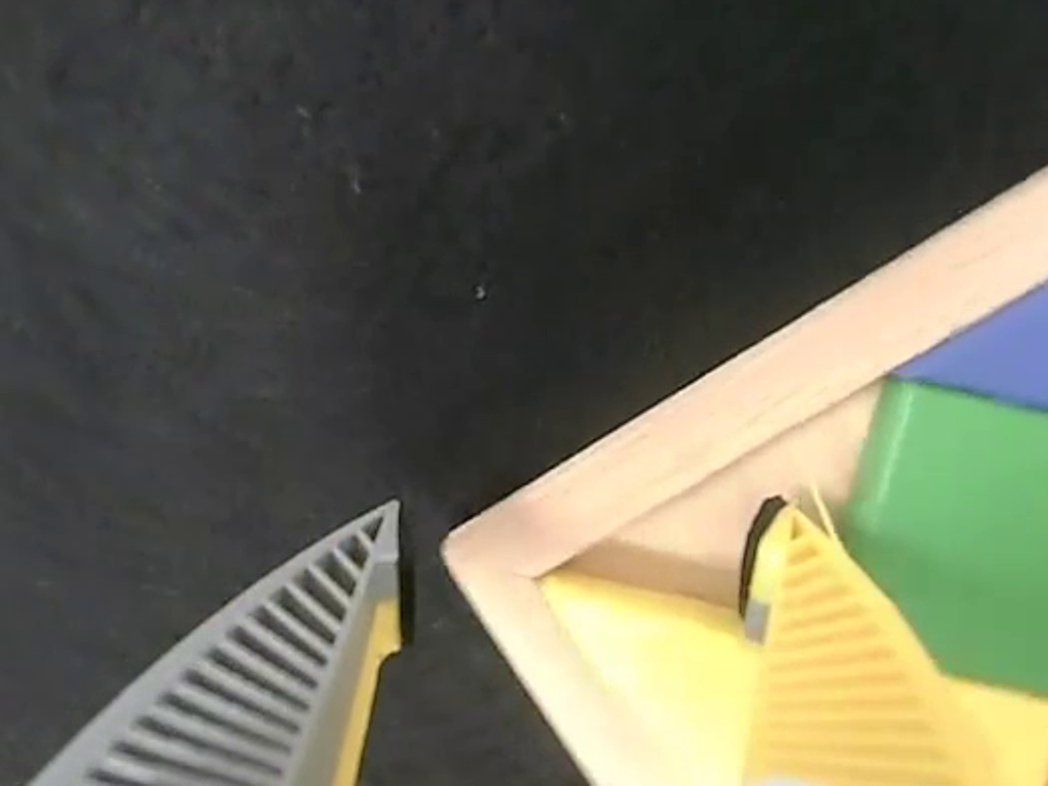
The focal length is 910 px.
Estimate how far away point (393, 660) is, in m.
0.138
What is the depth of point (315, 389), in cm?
13.4
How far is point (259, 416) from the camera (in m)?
0.136
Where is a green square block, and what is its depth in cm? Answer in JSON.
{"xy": [982, 520], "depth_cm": 11.9}
